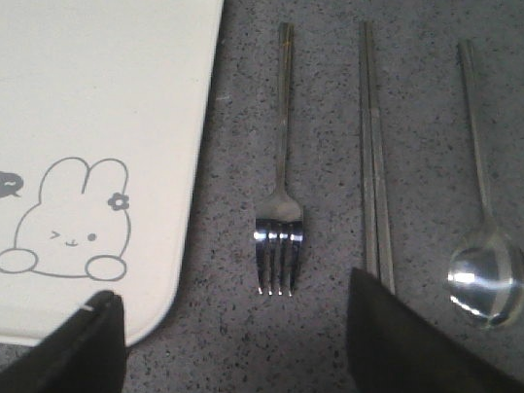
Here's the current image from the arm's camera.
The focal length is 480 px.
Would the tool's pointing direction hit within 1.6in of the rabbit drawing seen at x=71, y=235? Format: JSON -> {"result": false}
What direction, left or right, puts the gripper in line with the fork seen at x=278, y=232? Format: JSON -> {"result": "right"}
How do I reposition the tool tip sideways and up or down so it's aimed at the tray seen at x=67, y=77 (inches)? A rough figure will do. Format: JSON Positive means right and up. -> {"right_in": -4, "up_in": 1}
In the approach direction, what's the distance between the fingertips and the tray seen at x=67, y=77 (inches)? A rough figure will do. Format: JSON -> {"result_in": 8}
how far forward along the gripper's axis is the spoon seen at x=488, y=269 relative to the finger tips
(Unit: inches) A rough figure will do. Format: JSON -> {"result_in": 4}
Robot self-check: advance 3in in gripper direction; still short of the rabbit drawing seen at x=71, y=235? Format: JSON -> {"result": true}
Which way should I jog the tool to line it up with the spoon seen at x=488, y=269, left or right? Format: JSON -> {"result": "right"}
